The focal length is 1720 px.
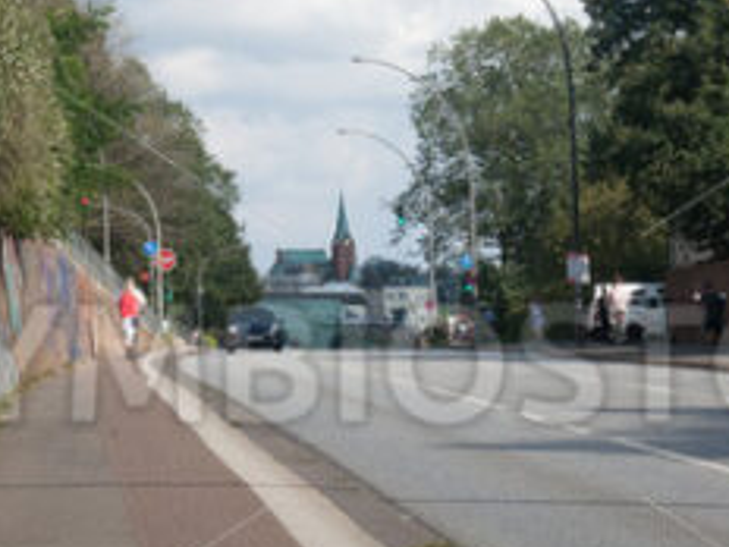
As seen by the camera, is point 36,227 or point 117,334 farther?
point 117,334

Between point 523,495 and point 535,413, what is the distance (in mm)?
8586

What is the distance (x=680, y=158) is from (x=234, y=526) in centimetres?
3759

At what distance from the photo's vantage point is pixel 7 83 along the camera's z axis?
16.2 m

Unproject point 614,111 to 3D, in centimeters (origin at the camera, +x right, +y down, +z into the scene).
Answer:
(742, -479, 5105)

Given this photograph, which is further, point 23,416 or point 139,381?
point 139,381

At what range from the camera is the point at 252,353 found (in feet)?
172

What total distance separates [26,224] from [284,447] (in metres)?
6.54

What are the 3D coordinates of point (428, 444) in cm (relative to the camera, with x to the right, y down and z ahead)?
(70, 187, 1867)

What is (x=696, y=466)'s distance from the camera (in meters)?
15.7

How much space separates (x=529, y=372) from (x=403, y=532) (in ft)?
73.3

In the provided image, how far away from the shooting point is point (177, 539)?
11284 mm

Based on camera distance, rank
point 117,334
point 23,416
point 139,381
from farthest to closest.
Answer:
point 117,334 > point 139,381 > point 23,416

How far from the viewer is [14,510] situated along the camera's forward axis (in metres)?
12.7

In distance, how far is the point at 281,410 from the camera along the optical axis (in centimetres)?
2468

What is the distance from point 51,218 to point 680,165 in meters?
26.9

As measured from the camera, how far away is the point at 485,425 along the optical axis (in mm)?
20974

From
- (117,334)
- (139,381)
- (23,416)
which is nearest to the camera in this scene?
(23,416)

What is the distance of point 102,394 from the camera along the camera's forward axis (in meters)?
27.8

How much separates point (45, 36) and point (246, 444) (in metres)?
5.19

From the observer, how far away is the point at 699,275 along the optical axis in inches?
1939

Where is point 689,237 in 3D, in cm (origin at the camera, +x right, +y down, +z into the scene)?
(954, -106, 5017)
